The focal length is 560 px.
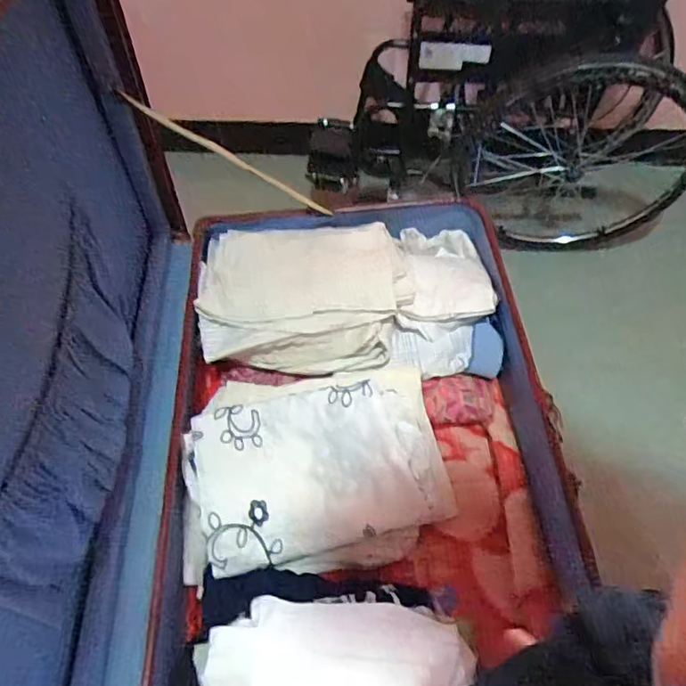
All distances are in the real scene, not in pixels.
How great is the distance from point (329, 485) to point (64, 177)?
1.581 ft

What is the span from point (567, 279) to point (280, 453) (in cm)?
124.2

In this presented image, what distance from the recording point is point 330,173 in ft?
5.025

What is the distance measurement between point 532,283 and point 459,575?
1137 millimetres

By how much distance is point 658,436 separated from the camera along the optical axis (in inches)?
54.83

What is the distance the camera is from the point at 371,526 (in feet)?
2.057

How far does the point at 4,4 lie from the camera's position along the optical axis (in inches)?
20.65

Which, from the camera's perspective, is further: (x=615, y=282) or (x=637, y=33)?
(x=615, y=282)

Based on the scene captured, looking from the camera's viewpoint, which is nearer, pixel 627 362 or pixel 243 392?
pixel 243 392

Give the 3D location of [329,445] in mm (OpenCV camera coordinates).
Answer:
(-16, 118, 646)

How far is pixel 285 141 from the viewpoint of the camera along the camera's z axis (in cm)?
185.6

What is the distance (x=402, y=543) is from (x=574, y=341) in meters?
1.283

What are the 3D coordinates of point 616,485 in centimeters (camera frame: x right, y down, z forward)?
(64.6, 33.7, 131.1)

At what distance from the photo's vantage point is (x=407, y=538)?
2.167ft

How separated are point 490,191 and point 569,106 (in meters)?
0.270

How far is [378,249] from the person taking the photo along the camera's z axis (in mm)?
818

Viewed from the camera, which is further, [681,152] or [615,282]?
[615,282]

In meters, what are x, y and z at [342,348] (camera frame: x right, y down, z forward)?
(-0.001, 0.008, 0.741)

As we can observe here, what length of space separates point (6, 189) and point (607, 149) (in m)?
1.280

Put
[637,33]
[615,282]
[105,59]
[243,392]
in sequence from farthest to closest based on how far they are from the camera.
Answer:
[615,282], [637,33], [243,392], [105,59]

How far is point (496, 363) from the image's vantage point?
2.511 ft

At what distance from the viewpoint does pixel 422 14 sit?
123.3 cm

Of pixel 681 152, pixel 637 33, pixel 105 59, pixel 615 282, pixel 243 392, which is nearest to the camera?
pixel 105 59
